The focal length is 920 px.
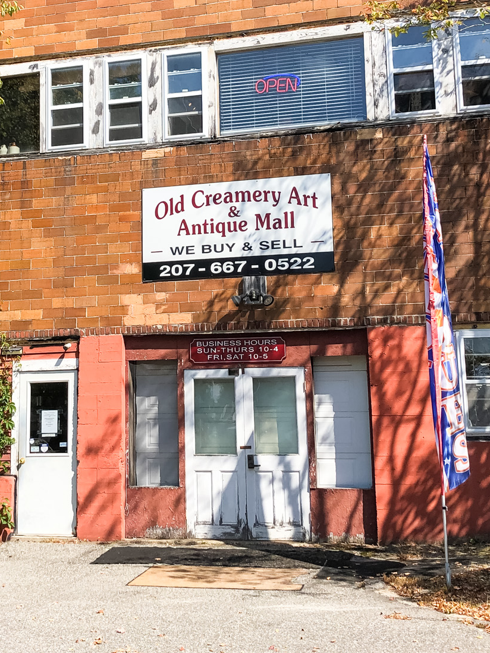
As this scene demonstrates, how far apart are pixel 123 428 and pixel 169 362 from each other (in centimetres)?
105

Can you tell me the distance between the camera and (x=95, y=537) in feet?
39.6

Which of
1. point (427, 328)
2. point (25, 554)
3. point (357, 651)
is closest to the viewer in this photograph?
point (357, 651)

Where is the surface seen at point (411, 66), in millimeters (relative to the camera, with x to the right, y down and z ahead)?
(2160, -3378, 11829)

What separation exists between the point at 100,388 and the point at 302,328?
2786 mm

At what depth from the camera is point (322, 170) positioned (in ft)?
38.8

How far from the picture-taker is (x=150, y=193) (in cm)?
1226

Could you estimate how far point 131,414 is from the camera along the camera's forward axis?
12.3 metres

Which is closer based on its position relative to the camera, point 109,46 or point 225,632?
point 225,632

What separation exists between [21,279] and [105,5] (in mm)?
4082

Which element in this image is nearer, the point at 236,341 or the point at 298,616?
the point at 298,616

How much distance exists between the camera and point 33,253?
491 inches

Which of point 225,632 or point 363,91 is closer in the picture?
point 225,632

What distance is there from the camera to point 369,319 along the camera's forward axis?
1153 cm

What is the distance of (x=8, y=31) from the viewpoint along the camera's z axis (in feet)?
42.4

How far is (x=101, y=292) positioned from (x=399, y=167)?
167 inches

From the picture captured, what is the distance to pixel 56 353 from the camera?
12.4 meters

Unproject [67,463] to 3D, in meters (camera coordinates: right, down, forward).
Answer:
(-2.37, 1.81, 12.30)

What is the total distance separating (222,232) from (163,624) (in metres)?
5.46

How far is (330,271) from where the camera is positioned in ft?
38.4

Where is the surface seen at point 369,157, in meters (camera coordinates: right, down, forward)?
(1.59, -2.16, 11.70)

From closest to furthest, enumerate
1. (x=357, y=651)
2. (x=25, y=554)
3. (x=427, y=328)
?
(x=357, y=651) → (x=427, y=328) → (x=25, y=554)

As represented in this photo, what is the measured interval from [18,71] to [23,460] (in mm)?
5517
